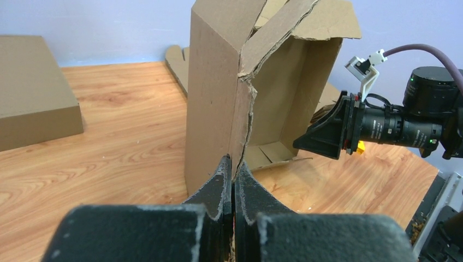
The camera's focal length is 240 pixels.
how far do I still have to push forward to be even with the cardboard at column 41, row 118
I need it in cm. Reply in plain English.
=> Along the tool axis, the cardboard at column 41, row 118 sits beyond the tool tip by 15.5 cm.
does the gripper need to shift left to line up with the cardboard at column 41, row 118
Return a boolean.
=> true
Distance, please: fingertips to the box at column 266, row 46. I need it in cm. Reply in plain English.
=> From the end effector fingertips to the box at column 266, row 46 it is 7.2 cm.
